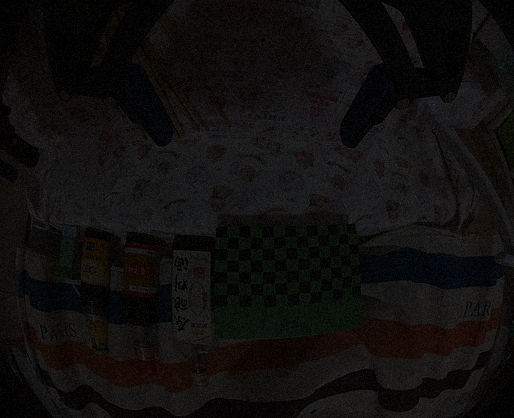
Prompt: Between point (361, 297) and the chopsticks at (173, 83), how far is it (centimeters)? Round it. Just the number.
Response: 41

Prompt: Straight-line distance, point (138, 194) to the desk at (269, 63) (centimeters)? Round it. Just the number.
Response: 25

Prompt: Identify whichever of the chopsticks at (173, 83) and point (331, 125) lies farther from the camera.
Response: point (331, 125)

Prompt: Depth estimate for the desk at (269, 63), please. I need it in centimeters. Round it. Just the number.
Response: 17

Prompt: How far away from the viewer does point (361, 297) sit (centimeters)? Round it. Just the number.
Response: 27

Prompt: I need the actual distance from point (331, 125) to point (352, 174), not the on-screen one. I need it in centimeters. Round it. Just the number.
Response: 8

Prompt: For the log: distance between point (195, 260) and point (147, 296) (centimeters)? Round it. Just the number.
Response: 11

